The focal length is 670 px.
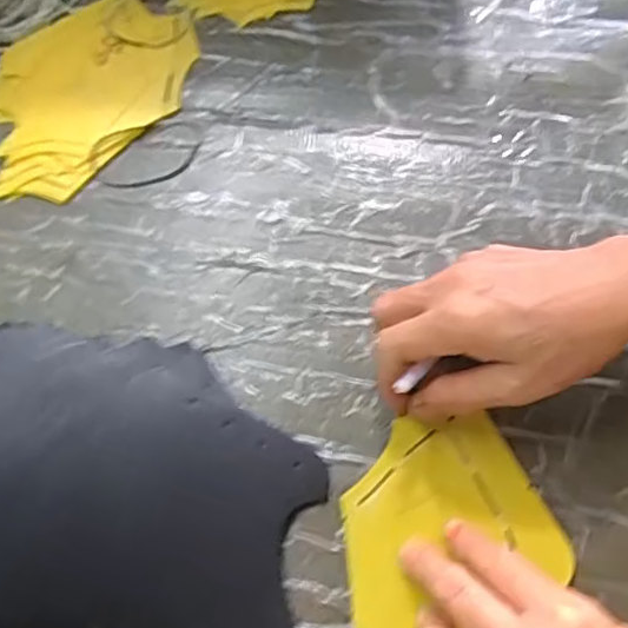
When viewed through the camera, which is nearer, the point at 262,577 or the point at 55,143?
the point at 262,577

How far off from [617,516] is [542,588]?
0.083 metres

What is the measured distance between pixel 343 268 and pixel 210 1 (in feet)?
0.743

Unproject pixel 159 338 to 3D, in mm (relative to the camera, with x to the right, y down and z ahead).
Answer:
(-86, 14, 383)

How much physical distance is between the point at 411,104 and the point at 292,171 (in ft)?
0.287

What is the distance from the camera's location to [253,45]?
1.474 feet

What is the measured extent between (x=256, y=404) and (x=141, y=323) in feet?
0.273

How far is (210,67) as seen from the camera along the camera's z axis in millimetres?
448

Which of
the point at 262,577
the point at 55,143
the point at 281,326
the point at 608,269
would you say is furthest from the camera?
the point at 55,143

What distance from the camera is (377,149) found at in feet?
1.352

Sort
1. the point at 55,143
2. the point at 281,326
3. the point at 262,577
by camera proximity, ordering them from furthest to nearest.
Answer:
the point at 55,143, the point at 281,326, the point at 262,577

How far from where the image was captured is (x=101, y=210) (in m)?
0.419

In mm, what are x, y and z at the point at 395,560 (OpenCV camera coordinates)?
(40, 119, 326)

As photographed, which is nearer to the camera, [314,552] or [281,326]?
[314,552]

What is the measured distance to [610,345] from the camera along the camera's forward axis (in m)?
0.291

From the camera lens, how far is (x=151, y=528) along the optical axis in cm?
33.4

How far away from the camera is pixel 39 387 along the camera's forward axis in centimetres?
36.2

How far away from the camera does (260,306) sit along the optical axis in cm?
38.6

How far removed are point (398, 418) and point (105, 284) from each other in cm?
18.8

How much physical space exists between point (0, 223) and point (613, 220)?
0.366m

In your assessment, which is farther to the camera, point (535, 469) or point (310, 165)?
point (310, 165)

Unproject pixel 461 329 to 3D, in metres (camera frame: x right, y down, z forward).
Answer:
(0.066, 0.007, 0.298)

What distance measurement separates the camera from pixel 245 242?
401 millimetres
